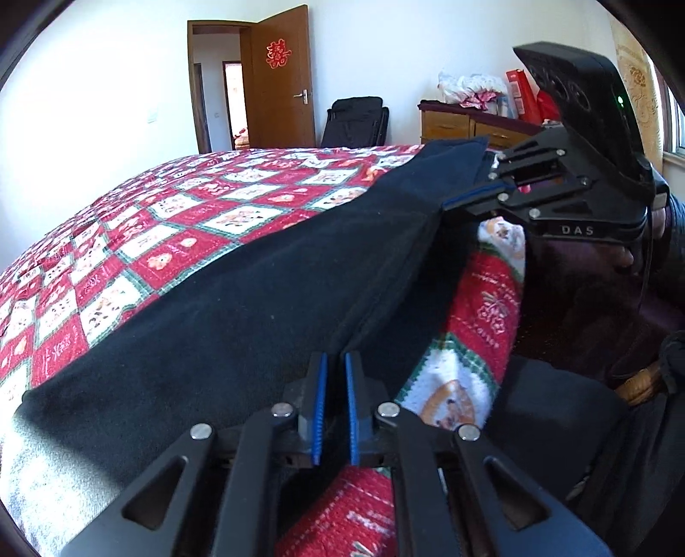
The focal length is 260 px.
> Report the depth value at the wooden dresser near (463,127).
113.3 centimetres
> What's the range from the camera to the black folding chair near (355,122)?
188.8 centimetres
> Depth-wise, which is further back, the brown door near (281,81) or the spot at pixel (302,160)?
the brown door near (281,81)
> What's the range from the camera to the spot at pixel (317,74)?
186.5 centimetres
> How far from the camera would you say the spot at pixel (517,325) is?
17.9 centimetres
